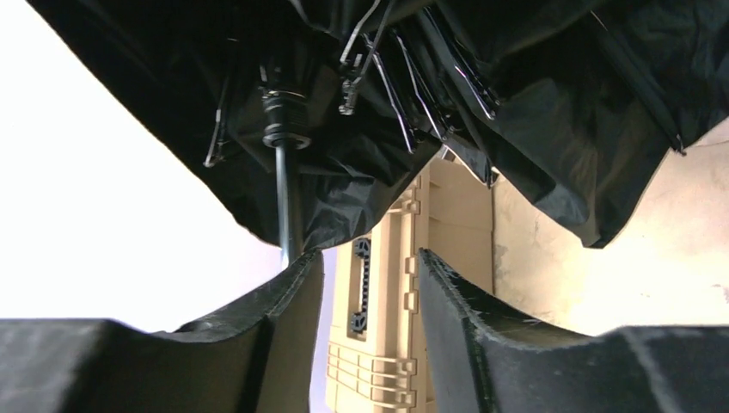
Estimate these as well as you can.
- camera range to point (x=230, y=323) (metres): 0.078
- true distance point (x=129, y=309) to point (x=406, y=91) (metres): 0.767
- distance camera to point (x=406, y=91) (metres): 0.245
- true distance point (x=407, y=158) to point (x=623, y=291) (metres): 0.325
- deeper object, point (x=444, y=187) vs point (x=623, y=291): point (x=444, y=187)
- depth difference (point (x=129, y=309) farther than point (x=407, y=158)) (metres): 0.455
